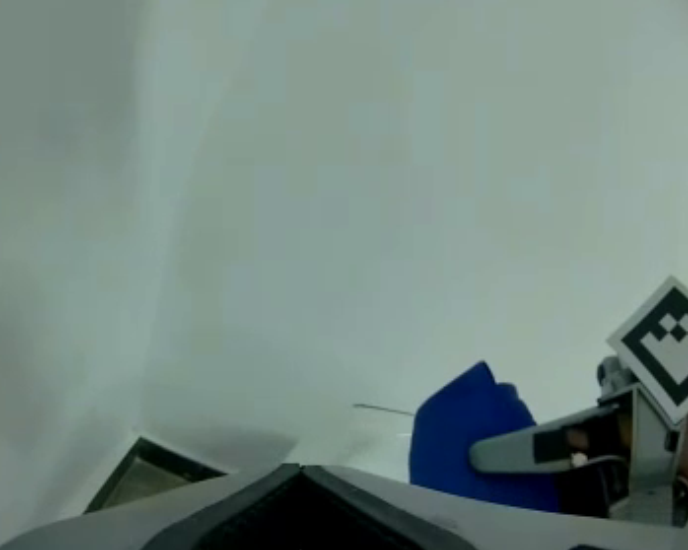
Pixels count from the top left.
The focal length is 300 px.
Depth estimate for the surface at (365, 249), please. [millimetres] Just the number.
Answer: 626
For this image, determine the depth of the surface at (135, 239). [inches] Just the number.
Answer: 17.0
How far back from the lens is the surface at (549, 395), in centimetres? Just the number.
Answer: 73.7
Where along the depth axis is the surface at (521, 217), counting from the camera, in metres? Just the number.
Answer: 0.647
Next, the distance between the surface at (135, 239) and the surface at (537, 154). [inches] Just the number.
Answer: 32.9
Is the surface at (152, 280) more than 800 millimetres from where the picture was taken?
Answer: No
